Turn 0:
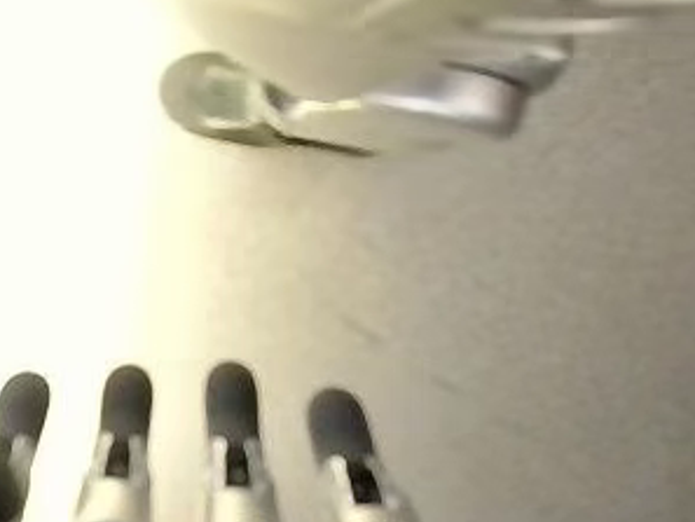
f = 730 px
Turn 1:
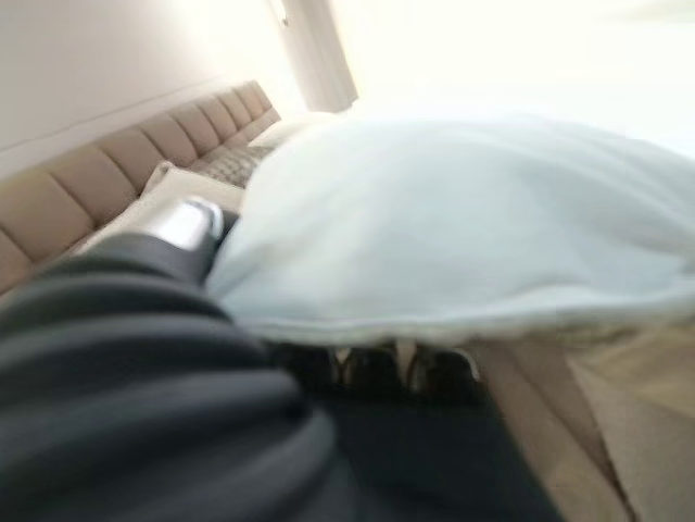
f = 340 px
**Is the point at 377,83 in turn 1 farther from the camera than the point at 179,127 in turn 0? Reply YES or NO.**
YES

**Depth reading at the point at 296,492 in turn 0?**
23.9in

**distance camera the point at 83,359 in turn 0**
21.5in

